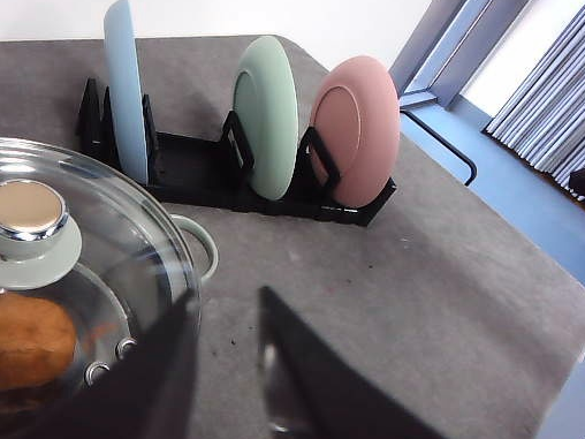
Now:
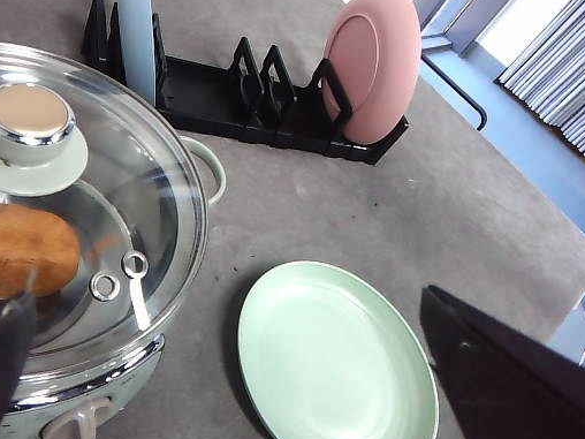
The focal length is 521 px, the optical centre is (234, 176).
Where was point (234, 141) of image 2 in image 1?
[226, 211]
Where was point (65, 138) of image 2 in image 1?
[59, 231]
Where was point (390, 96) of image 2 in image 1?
[375, 161]
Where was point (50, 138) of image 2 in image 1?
[45, 233]
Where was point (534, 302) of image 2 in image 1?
[537, 358]
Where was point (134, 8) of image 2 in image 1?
[124, 92]
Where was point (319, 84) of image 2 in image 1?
[307, 151]
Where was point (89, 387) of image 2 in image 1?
out of view
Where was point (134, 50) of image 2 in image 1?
[125, 132]
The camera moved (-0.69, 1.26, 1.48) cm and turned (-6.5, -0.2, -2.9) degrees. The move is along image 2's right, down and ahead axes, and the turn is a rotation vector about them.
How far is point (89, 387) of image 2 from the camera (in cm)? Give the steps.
Same point in image 1: out of view, so can't triangulate
Depth ≈ 27.0 cm
